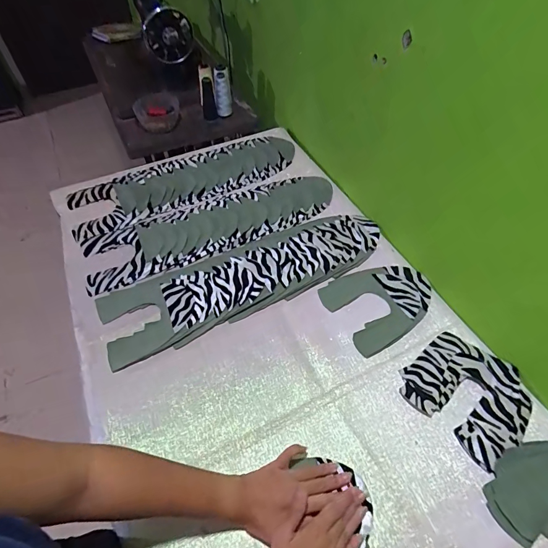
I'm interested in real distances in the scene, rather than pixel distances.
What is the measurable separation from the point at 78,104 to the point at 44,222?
715mm

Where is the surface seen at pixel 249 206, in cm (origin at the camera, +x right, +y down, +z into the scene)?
(-5.6, -15.5, 80.7)

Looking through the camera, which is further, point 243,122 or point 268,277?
point 243,122

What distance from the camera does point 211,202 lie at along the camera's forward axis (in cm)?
81.7

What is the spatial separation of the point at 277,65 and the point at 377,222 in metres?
0.647

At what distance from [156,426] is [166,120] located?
0.800 meters

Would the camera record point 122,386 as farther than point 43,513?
Yes

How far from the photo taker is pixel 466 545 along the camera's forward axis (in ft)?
1.442

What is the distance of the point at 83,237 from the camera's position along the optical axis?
0.727 metres

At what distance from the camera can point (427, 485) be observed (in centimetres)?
47.8

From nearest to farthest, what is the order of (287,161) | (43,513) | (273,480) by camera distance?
(43,513) → (273,480) → (287,161)

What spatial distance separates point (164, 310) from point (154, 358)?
90 millimetres

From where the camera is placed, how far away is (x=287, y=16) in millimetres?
1003

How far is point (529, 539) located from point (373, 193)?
61.3 cm

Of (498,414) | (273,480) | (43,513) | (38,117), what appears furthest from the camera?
(38,117)

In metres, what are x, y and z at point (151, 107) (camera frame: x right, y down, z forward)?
(-0.347, -0.470, 0.983)

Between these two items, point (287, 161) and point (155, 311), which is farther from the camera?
point (287, 161)

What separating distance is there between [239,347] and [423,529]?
0.343m

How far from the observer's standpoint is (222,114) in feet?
3.425

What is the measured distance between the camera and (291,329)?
0.612 meters

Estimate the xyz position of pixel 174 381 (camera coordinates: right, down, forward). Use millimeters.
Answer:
(-158, 170, 559)

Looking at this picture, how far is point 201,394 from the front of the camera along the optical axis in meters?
0.550

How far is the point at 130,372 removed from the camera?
0.567 m
